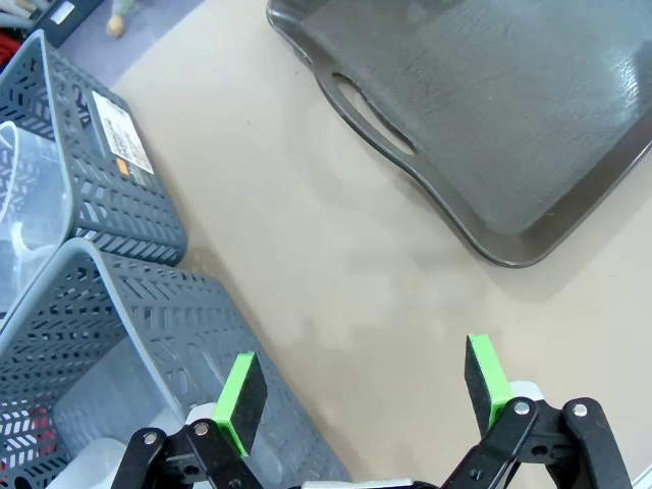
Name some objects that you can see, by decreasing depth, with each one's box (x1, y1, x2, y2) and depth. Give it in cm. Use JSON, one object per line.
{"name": "gray plastic basket", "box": [0, 238, 349, 489], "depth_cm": 26.1}
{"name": "dark gray tray", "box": [268, 0, 652, 267], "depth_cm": 22.7}
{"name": "white plastic container", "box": [0, 121, 68, 324], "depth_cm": 21.1}
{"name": "gray plastic basket", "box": [0, 31, 186, 265], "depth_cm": 20.8}

